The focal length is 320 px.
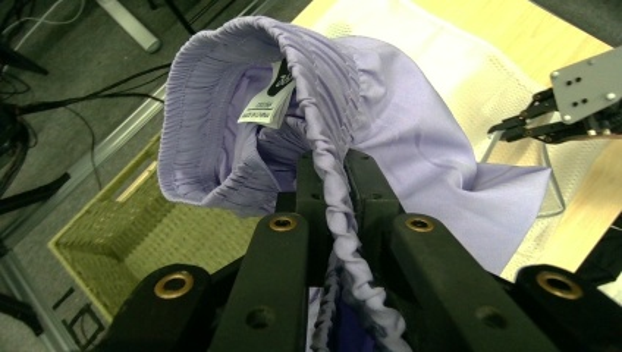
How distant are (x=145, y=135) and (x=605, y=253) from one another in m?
1.387

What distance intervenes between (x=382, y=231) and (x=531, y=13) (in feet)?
2.160

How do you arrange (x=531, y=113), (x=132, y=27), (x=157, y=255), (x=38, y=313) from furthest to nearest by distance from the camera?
(x=132, y=27) → (x=38, y=313) → (x=157, y=255) → (x=531, y=113)

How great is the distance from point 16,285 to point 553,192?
160.9 cm

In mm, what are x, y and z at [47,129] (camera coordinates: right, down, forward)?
(-1109, -196, 1329)

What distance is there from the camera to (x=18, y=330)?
109.6 cm

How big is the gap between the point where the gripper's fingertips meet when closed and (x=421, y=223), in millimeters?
40

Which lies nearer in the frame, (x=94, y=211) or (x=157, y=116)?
(x=94, y=211)

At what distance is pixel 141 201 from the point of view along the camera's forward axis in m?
0.507

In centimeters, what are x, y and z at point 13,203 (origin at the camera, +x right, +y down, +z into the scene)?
(-107.6, 9.7, 114.4)

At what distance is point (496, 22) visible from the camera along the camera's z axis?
1.801ft

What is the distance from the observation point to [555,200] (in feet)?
1.533

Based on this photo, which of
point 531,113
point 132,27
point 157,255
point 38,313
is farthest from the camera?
point 132,27

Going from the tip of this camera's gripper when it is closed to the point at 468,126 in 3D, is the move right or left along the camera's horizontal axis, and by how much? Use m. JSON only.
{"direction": "right", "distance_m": 0.241}

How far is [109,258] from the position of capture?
48.7 centimetres

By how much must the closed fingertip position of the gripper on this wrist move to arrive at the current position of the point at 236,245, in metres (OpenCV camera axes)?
(-0.126, 0.106, 0.386)

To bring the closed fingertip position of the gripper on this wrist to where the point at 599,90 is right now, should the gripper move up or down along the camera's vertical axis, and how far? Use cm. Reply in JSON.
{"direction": "up", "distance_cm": 7.8}

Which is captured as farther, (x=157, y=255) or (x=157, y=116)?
(x=157, y=116)

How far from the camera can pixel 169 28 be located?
1.452m

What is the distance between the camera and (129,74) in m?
1.407

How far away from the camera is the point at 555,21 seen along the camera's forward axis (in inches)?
21.25

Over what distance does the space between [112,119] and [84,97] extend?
7.80 inches

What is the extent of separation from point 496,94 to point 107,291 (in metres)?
0.645

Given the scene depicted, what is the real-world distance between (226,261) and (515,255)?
1.406 feet

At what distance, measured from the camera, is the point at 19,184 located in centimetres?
127.7

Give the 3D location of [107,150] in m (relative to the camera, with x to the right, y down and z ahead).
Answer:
(-0.806, -0.103, 1.254)

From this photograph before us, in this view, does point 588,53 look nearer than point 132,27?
Yes
